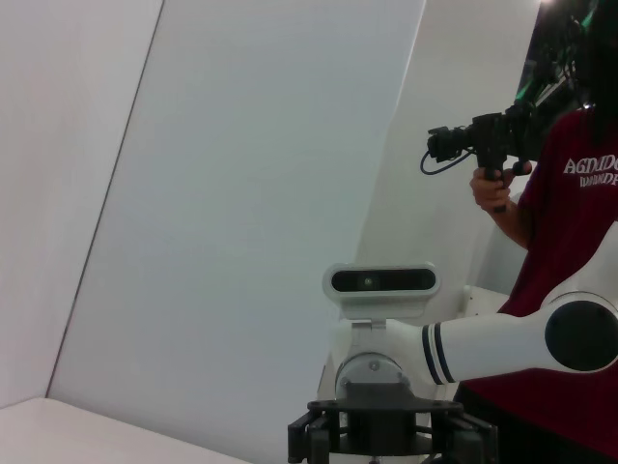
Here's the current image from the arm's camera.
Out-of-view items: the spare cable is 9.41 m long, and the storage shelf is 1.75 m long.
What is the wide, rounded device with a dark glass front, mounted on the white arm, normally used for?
Sensing or capturing images
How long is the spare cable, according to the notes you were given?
9.41 m
Identify the one closer to the camera: the red shirt near (570, 222) or pixel (225, 202).
Pixel (225, 202), by the look of it.
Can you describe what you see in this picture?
A white robot arm with a black gripper and a mounted camera is in front of pale wall panels, while a person in a dark red shirt stands at the right holding a black handheld device.
How long would a straight line from the red shirt near (570, 222) to pixel (39, 136) be?
It's about 35.2 inches.
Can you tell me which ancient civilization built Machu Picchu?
The Inca
depth of pixel (206, 293)
Its depth is about 35.8 inches.
Tell me the distance between pixel (206, 293) and pixel (66, 48).
I'd say 15.4 inches.
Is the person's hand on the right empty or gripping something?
Gripping something
